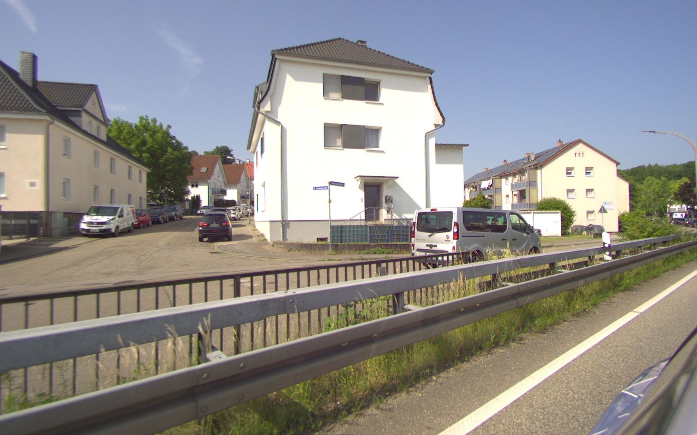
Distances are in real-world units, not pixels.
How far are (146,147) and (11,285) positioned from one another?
1776 inches

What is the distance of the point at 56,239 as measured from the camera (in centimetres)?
2073

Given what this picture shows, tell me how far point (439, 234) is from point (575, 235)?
29.9 m

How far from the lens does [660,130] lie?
21.1 metres

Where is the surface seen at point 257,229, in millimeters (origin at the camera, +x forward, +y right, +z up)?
(27643, -6595, -1166)

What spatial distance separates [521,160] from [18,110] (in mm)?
57484

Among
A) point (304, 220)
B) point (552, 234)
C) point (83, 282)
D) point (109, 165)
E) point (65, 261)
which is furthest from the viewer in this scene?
point (552, 234)

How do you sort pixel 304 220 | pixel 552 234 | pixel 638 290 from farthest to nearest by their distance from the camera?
pixel 552 234 → pixel 304 220 → pixel 638 290

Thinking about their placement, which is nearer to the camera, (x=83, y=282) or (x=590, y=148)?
(x=83, y=282)

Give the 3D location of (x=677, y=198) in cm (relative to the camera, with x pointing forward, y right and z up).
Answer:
(7994, 7409, 327)

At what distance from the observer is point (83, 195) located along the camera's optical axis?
1034 inches

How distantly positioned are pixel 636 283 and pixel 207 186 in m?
69.7

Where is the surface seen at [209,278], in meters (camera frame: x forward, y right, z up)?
(10.19, -3.80, -1.79)

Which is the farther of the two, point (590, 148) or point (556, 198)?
point (590, 148)

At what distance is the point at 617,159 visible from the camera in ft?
145

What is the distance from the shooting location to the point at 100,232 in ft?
72.8

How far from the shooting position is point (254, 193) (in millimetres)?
30110

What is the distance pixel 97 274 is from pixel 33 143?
16.0m

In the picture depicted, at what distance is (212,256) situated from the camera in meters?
14.8

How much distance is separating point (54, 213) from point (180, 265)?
1576 cm

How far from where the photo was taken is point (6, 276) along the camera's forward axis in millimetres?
11045

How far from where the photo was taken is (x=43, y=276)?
10644 millimetres

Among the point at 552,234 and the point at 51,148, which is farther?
the point at 552,234
